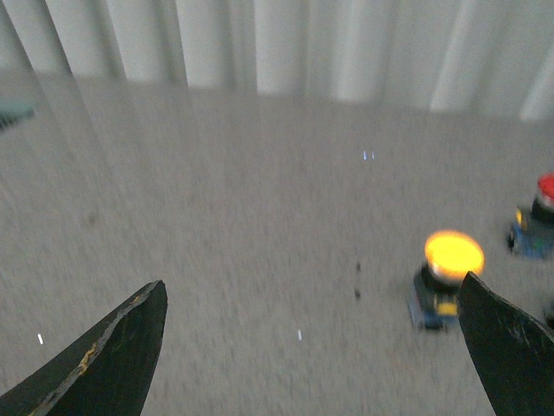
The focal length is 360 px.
Input: Depth to the spot at (487, 265), please. Roughly is fine.
Output: 33 cm
Input: Give me the depth of the spot at (266, 37). Roughly is fine.
Output: 63 cm
Input: Quick one: depth of the spot at (192, 318)? Roughly is fine.
Output: 29 cm
Input: is the camera less than 20 cm away from the spot at (157, 149)
(Y/N)
Output: N
